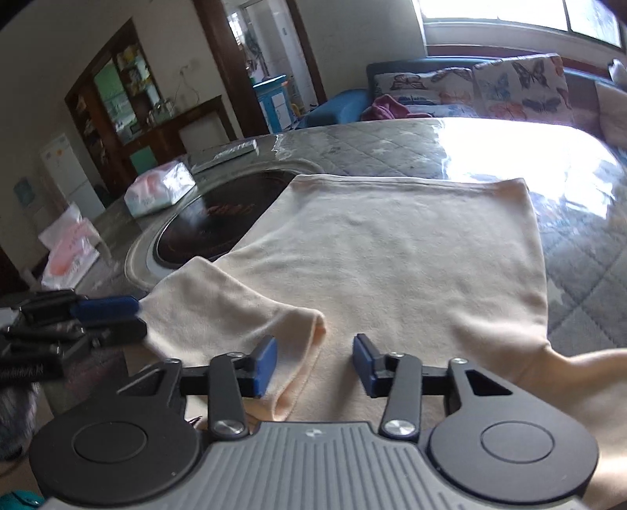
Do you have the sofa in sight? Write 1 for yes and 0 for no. 1
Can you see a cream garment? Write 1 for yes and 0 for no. 1
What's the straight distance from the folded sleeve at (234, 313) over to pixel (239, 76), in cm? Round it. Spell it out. Two hundred fifty-seven centimetres.
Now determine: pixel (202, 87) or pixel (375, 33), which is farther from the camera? Pixel (202, 87).
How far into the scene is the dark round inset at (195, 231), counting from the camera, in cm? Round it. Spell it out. Thirty-seven centimetres.
